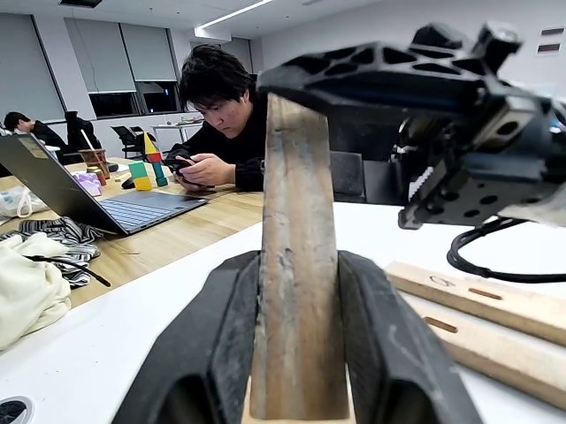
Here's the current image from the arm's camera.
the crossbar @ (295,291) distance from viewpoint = 8.5 centimeters
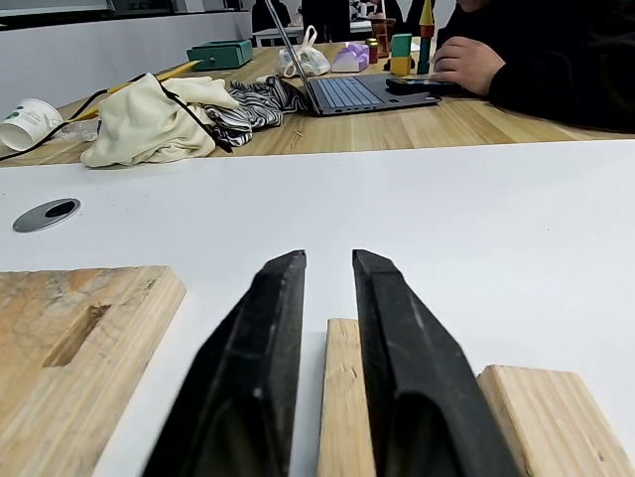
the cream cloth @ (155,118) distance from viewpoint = 37.7 centimeters
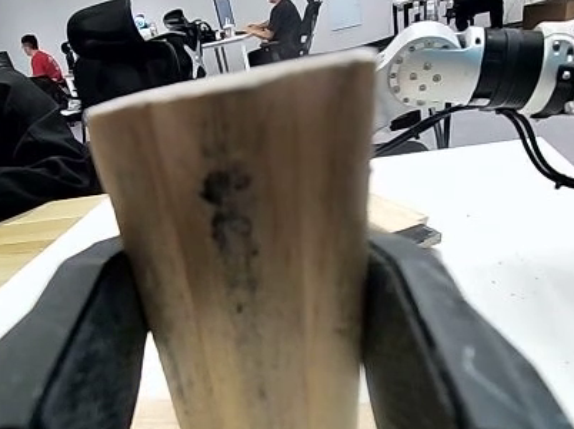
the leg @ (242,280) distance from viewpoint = 7.3 centimeters
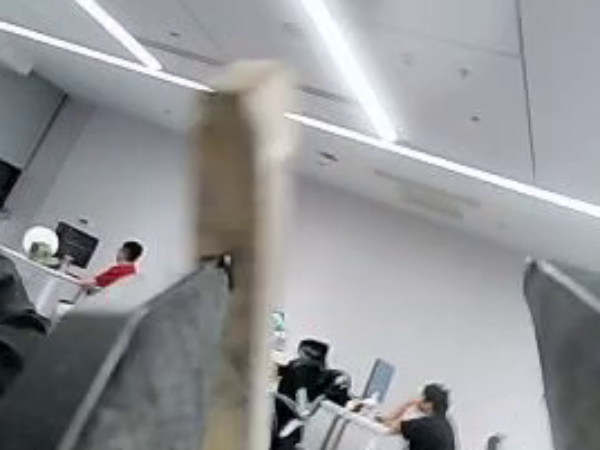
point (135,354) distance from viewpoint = 6.9 centimeters
